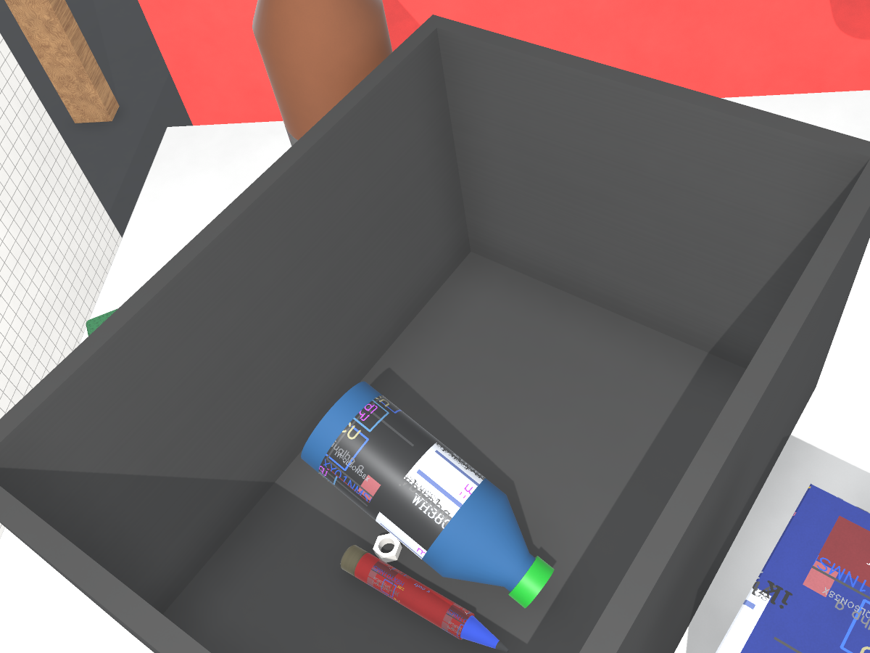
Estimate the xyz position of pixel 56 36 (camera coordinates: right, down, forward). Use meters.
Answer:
(-0.977, -0.748, 2.299)

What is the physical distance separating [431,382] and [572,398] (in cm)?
10.7

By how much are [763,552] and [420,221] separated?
32.7cm

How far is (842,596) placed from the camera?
37.6 cm

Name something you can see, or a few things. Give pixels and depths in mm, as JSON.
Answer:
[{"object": "nut", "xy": [386, 540], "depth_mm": 596}, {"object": "bottle", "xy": [423, 494], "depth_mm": 537}]

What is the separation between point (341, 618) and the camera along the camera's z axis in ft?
1.878

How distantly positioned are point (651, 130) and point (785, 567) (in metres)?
0.269

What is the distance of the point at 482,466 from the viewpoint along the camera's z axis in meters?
0.626

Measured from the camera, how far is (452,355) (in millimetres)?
688

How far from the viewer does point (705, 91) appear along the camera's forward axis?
913mm

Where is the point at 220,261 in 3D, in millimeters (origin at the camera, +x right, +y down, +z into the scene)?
(-121, -36, 500)

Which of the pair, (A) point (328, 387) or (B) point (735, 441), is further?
(A) point (328, 387)

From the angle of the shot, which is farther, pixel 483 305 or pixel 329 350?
pixel 483 305

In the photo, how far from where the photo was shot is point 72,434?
0.460 meters

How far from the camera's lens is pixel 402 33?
0.890m

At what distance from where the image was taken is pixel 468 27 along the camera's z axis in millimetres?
578

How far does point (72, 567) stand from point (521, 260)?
43.5cm

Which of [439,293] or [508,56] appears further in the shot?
[439,293]
